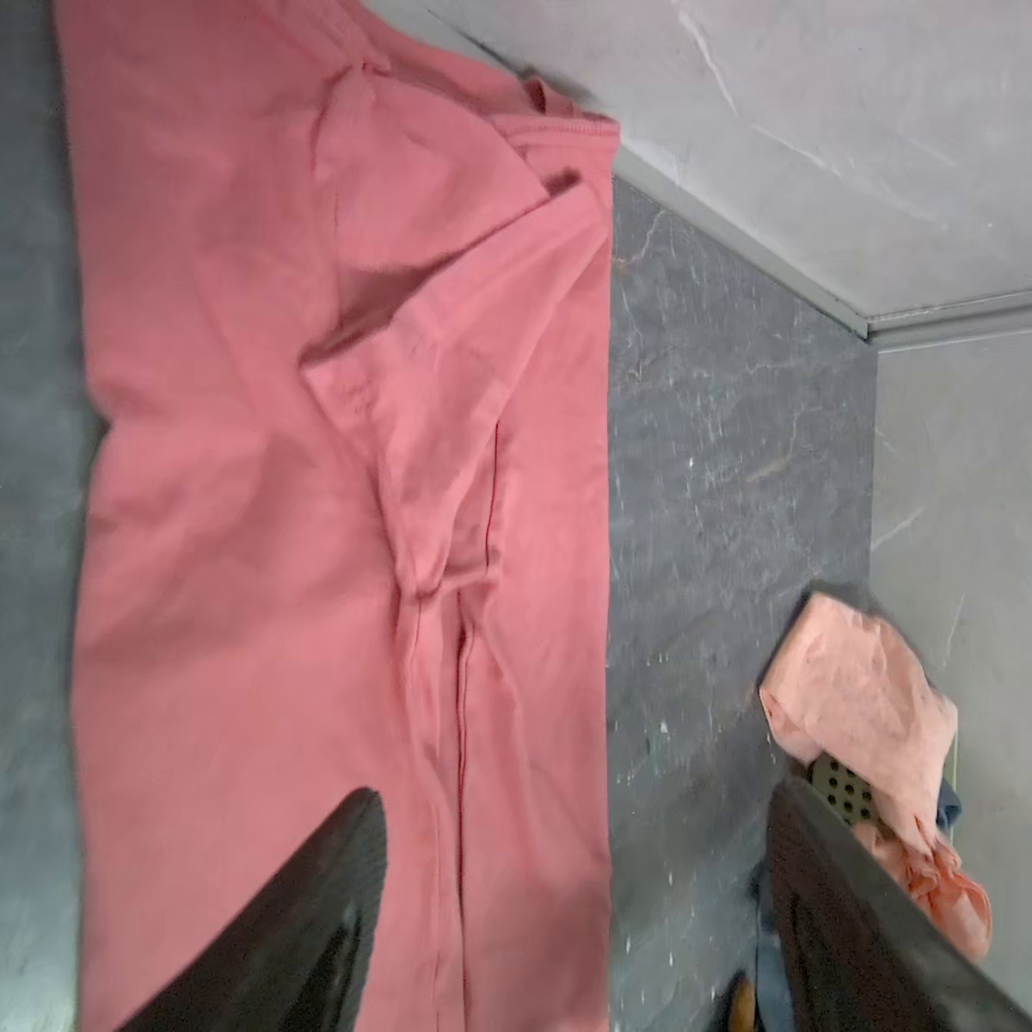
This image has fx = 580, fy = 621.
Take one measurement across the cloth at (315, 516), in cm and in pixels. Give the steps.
Real size ≈ 23.9 cm
Opposite edges: (89, 516), (607, 516)
Size in pixels = 607 − 89 = 518 px
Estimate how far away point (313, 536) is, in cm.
23.3
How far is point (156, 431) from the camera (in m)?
0.196
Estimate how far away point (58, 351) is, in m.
0.178
